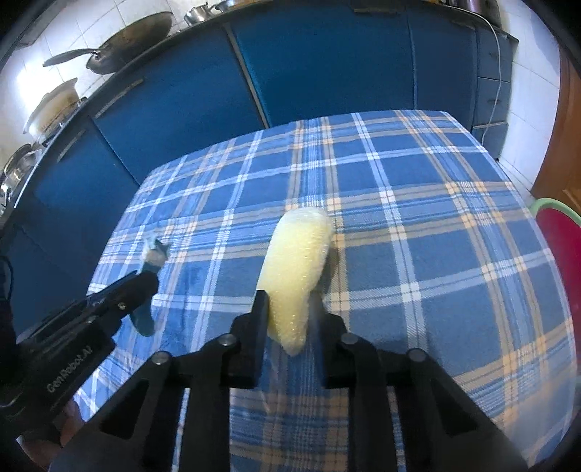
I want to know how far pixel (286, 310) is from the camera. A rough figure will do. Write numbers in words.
Twelve centimetres.

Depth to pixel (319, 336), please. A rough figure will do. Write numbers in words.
Eight centimetres.

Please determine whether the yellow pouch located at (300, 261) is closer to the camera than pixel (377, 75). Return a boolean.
True

